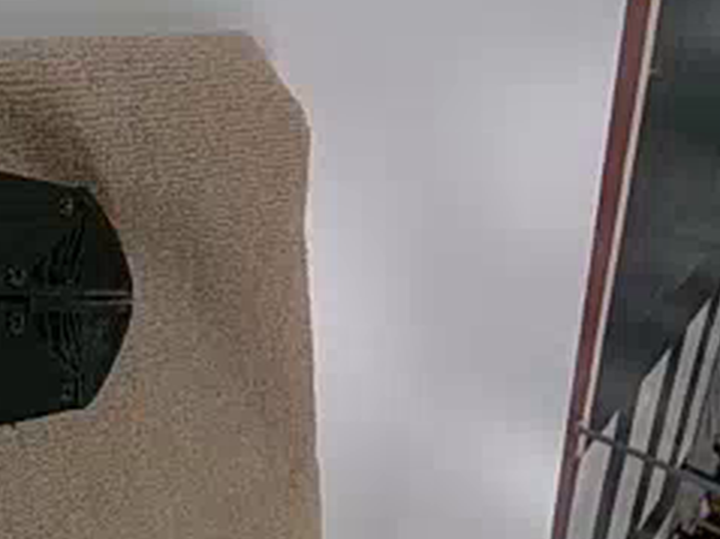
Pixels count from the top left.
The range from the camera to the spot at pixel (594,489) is 405.1 centimeters.
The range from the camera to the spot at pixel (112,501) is 22.7 centimeters.
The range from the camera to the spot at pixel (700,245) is 446.8 centimeters.
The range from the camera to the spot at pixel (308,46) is 26.1 centimeters.
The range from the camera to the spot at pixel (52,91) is 17.9 centimeters.
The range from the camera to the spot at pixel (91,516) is 22.2 centimeters.
